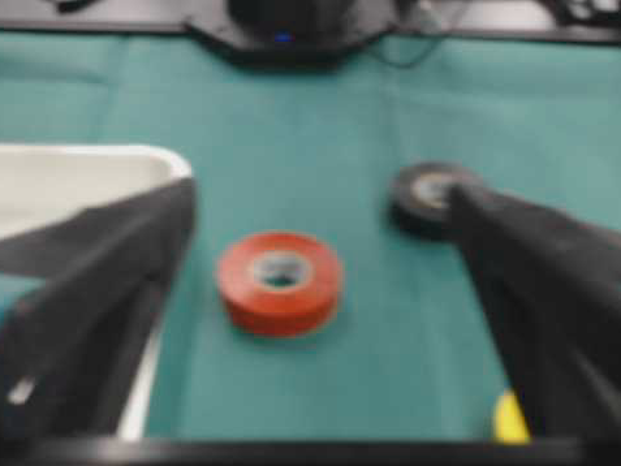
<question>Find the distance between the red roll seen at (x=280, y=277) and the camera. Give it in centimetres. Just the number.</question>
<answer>51.9</answer>
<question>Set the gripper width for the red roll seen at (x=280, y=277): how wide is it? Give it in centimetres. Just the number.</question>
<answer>7.4</answer>
